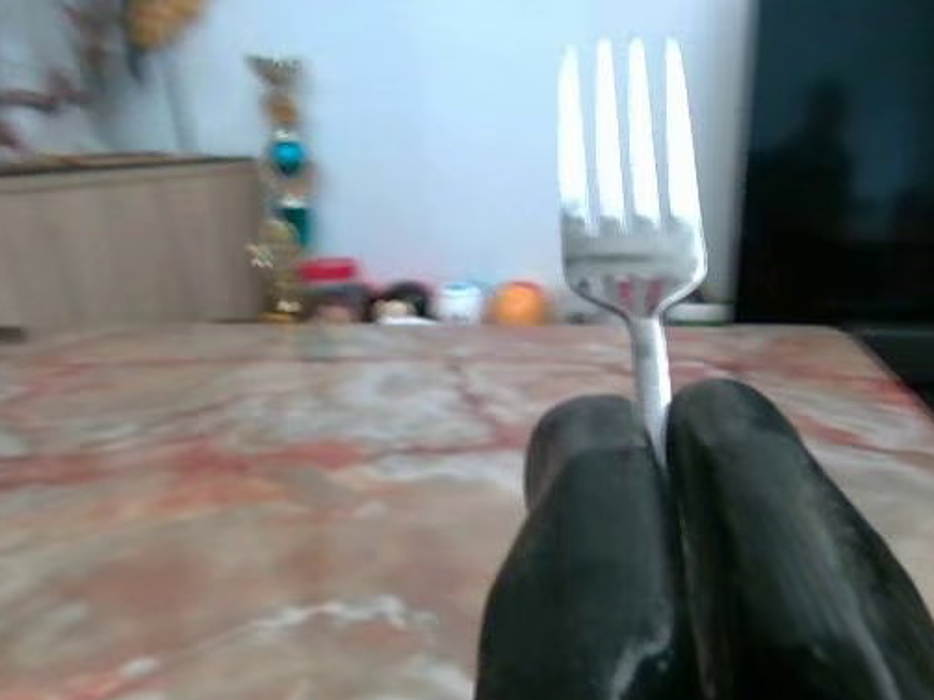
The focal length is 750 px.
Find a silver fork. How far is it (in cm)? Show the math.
Position in the image: (635, 259)
Opposite edges: (563, 257), (703, 249)
Size in the image = √((703 − 563)² + (257 − 249)²) = 140 px
Actual size ≈ 2.2 cm
Depth = focal length × actual size / size in the image = 750 × 2.2 / 140 = 11.8 cm
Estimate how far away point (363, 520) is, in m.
0.41
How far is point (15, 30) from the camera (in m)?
1.07
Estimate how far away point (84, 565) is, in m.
0.37
